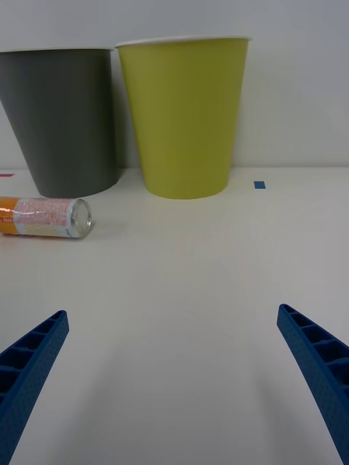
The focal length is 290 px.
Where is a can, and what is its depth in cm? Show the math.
Pixel: (75, 219)
Edge pixels: (44, 235), (46, 199)
Apparent size = √((46 − 44)² + (235 − 199)²) = 36 px
True size ≈ 4.9 cm
Distance = focal length × true size ÷ apparent size = 290 × 4.9 ÷ 36 = 39.5 cm
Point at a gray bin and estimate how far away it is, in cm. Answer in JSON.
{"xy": [63, 120], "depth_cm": 43.8}
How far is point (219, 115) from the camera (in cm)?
41.9
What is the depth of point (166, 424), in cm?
18.3
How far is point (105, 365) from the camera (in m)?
0.223
